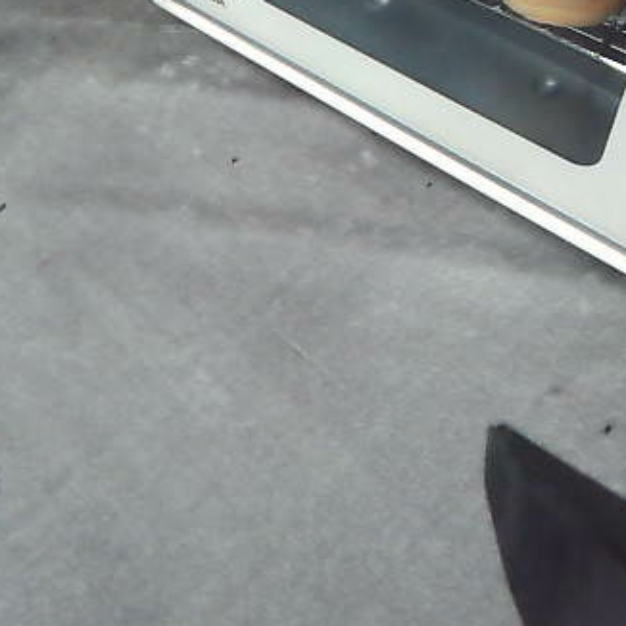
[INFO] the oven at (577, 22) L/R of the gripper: Right
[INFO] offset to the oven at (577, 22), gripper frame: Right: 12.5 cm, then up: 3.4 cm, then forward: 22.6 cm
